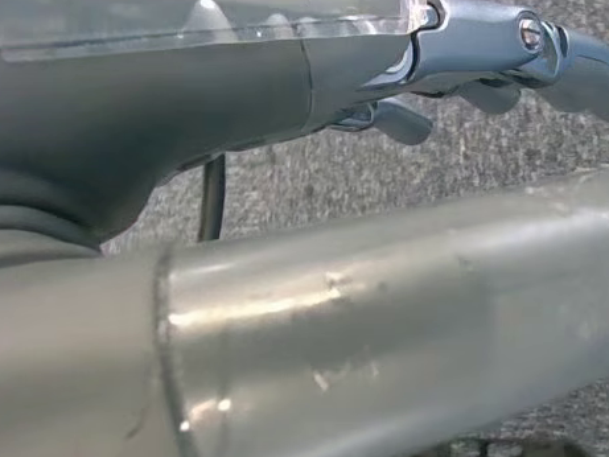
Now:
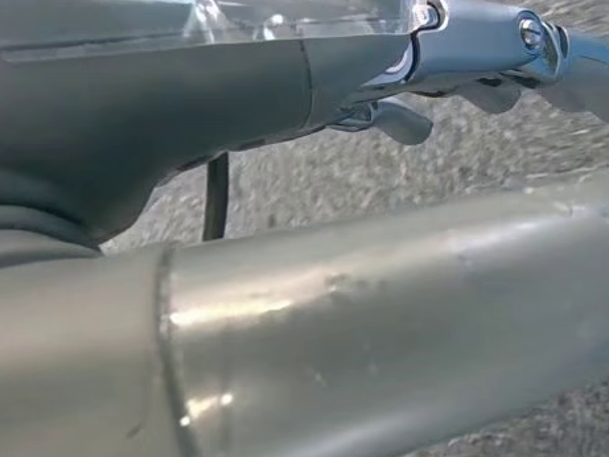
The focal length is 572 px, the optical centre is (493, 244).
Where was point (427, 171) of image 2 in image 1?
[491, 151]
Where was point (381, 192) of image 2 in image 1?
[438, 169]
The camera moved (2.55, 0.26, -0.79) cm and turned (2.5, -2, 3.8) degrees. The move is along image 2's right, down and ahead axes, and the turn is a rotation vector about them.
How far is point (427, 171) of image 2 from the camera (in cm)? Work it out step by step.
Same point in image 1: (491, 151)
Lens distortion: small
Corrected for the turn = (491, 151) rotated by (-2.5, 2, -3.8) degrees = (506, 176)
Disparity in x = 506 - 427 = 79 px
Pixels from centre = 506 - 493 = 13 px
Depth = (focal length × move right - pixels from centre × move ahead) / disparity = (572 × 2.55 - 13 × (-0.79)) / 79 = (1458.6 - (-10.27)) / 79 = 1468.87 / 79 = 18.6 cm
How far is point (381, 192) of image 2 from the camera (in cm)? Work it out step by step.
Same point in image 1: (438, 169)
Lens distortion: small
Corrected for the turn = (438, 169) rotated by (-2.5, 2, -3.8) degrees = (454, 198)
Disparity in x = 454 - 381 = 73 px
Pixels from centre = 454 - 493 = -39 px
Depth = (focal length × move right - pixels from centre × move ahead) / disparity = (572 × 2.55 - (-39) × (-0.79)) / 73 = (1458.6 - 30.81) / 73 = 1427.79 / 73 = 19.6 cm
